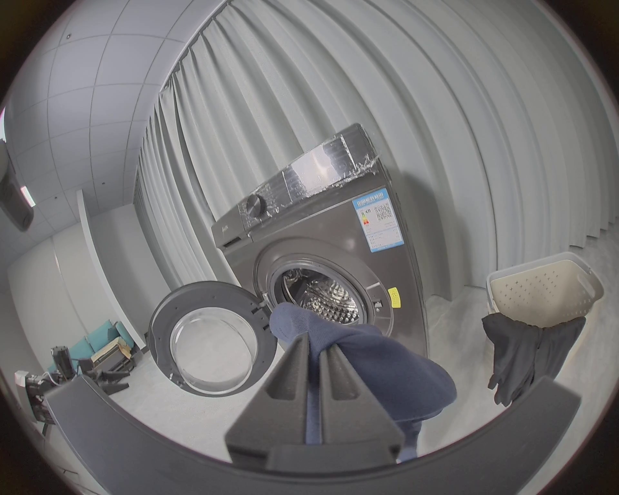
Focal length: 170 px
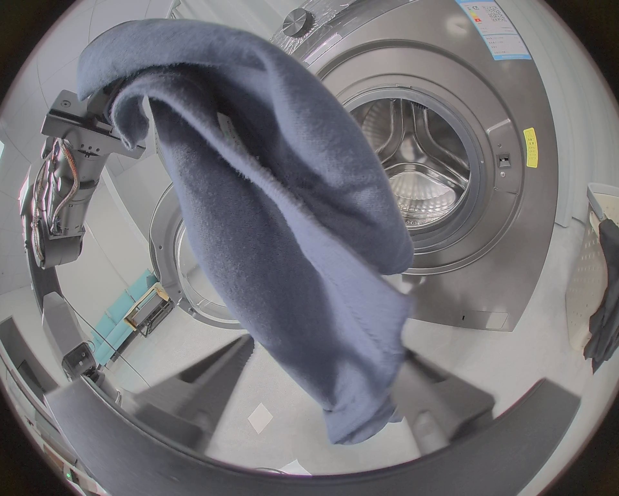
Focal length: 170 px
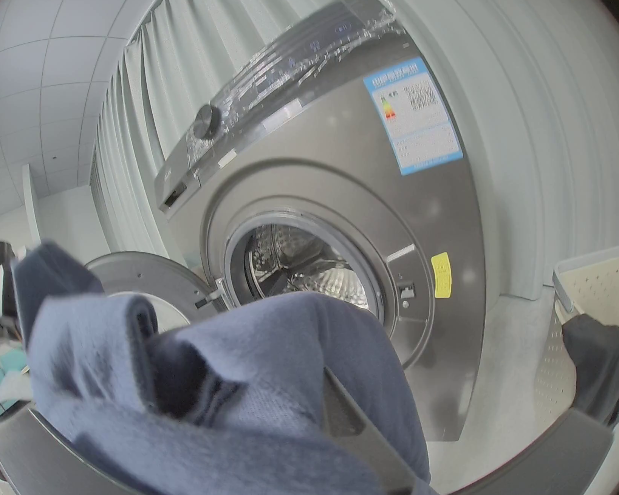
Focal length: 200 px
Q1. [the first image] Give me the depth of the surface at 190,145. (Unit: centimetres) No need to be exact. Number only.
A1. 112

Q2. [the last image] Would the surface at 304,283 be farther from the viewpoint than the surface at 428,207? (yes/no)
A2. yes

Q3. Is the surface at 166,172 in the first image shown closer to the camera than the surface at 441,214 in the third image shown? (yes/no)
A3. no

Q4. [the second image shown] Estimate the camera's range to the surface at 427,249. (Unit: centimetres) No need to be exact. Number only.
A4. 31

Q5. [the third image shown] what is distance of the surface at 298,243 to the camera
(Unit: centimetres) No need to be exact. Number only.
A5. 64

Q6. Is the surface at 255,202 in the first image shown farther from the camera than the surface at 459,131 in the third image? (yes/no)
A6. yes

